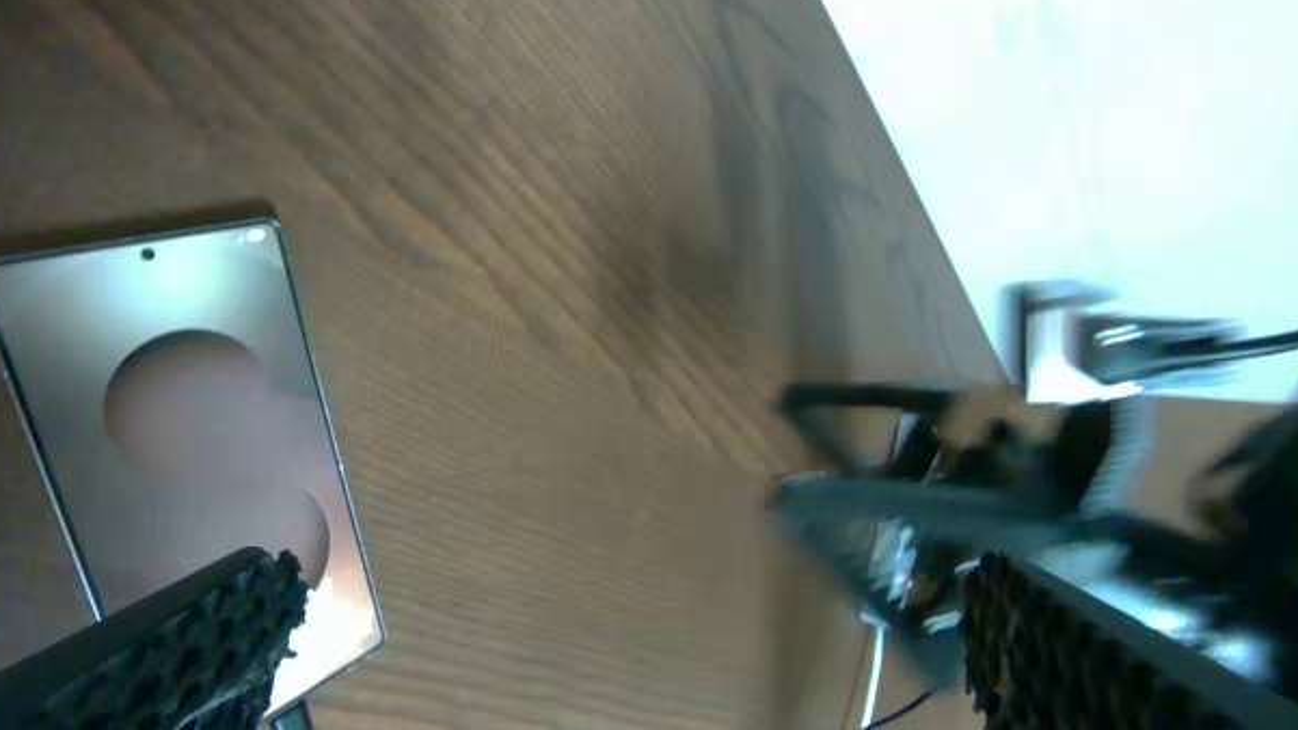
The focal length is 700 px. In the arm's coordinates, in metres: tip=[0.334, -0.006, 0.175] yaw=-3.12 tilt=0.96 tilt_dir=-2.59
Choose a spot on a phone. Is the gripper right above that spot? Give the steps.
Phone: pixel (143, 327)
Going straight down, the gripper lands at: (168, 440)
Gap right in the picture ≈ -0.006 m
Gap up in the picture ≈ 0.033 m
Picture right, in the arm's axes = (cos(yaw), sin(yaw)) = (cos(-3.12), sin(-3.12)) = (-1.000, -0.022)
Picture up, in the arm's axes = (-sin(yaw), cos(yaw)) = (0.022, -1.000)
Move = gap right * picture right + gap up * picture up = -0.006 * (-1.000, -0.022) + 0.033 * (0.022, -1.000) = (0.007, -0.033) m
Goal = tip + move = (0.334, -0.006) + (0.007, -0.033) = (0.341, -0.039) m
Length of the move = sqrt(0.007^2 + (-0.033)^2) = 0.034 m
Lined up (within 0.02 m)? 0.034 >= 0.02, so no
